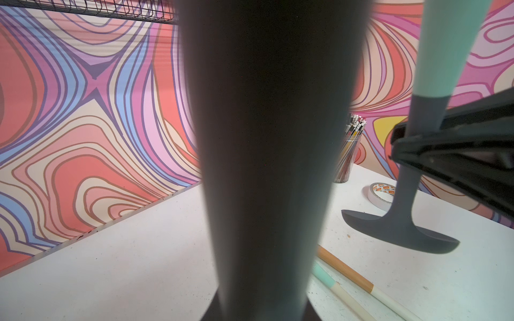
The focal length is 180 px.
sideways + vertical offset from gripper axis to the mint-green handle at (452,19)
Measure in cm. Answer: About 8.1 centimeters right and 10.3 centimeters up.
Give the along-axis distance from the fingertip plane to the mint-green handle at (452,19). Measure in cm. Answer: About 2.9 centimeters along the axis.
